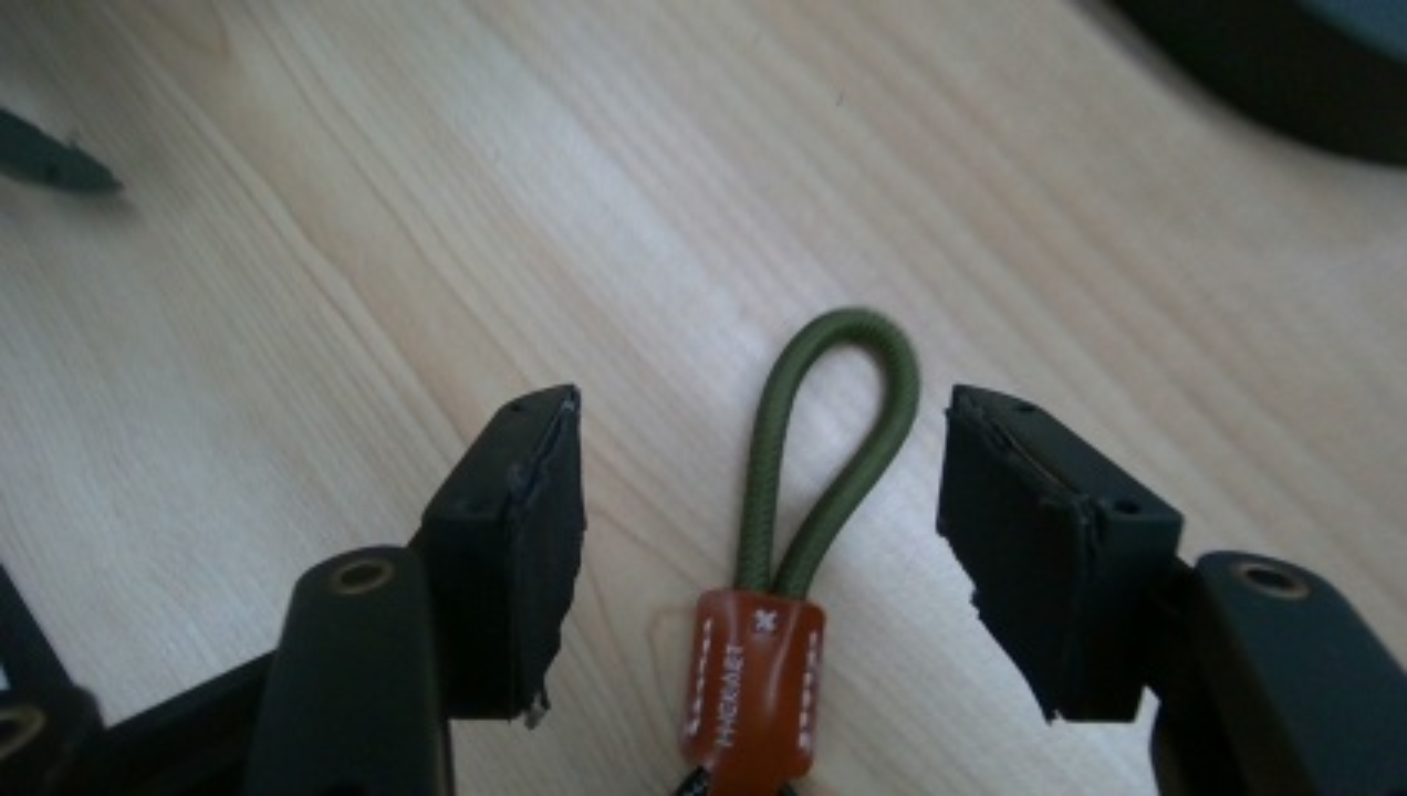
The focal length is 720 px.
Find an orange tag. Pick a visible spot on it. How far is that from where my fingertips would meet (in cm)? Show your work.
Where the fingertips would meet: pixel (759, 439), depth ≈ 11.2 cm
Orange tag: pixel (754, 674), depth ≈ 13.6 cm
Forward = object depth − fingertip depth = 13.6 − 11.2 = 2.4 cm
Right of the fingertips ≈ 0.1 cm
Down from the fingertips ≈ 4.6 cm
Straight-line distance = √(forward² + right² + down²) = √(2.4² + 0.1² + 4.6²) = 5.2 cm
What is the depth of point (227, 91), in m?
0.176
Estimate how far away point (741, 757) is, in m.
0.133
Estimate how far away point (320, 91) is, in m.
0.177
